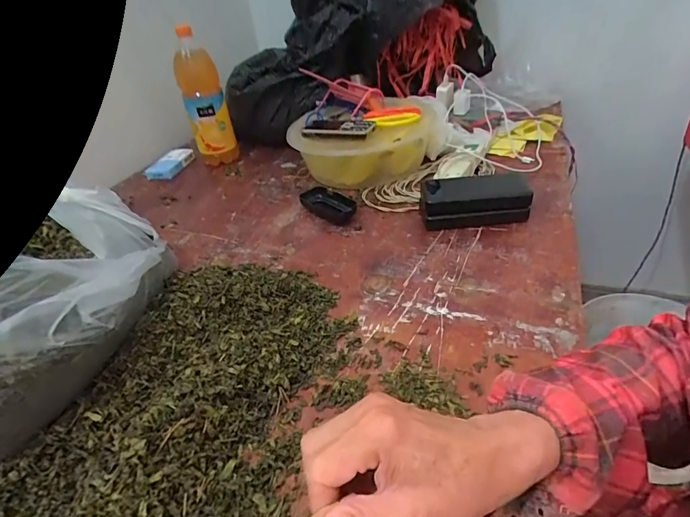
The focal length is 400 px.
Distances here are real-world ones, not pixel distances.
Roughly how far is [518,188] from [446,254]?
17.4 cm

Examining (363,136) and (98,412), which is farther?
(363,136)

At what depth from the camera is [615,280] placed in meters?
1.38

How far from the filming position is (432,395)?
0.39m

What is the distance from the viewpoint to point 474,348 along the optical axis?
42.9cm

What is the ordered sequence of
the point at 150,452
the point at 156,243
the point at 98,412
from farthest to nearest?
the point at 156,243
the point at 98,412
the point at 150,452

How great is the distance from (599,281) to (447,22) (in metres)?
1.02

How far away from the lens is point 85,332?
1.128 feet

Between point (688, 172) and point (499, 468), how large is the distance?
3.793ft

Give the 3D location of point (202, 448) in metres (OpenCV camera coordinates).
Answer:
(-0.124, 0.166, 0.349)

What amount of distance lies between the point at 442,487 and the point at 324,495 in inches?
2.62

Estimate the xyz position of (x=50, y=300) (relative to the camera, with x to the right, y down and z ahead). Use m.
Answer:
(-0.244, 0.035, 0.331)

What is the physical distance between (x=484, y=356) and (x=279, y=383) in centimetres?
21.4

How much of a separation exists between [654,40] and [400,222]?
584 mm

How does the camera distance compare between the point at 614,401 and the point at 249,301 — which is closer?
the point at 614,401

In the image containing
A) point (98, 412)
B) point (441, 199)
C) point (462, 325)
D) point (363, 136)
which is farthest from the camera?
point (363, 136)

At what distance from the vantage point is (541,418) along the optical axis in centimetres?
26.4

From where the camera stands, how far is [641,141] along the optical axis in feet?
3.33

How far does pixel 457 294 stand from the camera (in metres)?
0.50

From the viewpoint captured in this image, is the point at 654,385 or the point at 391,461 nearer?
the point at 391,461

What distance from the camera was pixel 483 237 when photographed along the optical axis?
22.74 inches

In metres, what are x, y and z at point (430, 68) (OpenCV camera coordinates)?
(0.197, -0.435, 0.914)

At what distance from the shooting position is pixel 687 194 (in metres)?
1.07
